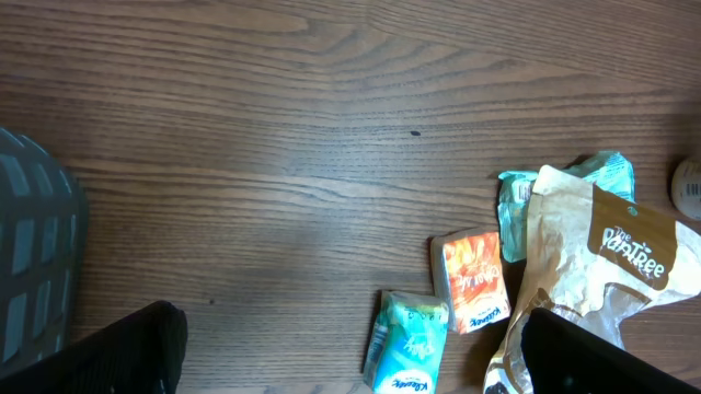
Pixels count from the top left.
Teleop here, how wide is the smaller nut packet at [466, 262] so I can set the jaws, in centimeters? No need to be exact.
6 centimeters
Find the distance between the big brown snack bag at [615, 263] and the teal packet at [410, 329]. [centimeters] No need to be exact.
16 centimeters
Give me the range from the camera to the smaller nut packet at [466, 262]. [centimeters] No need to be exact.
28 centimeters
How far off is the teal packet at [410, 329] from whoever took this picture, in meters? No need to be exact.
0.26 meters
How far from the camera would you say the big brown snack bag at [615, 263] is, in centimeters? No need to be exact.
26 centimeters
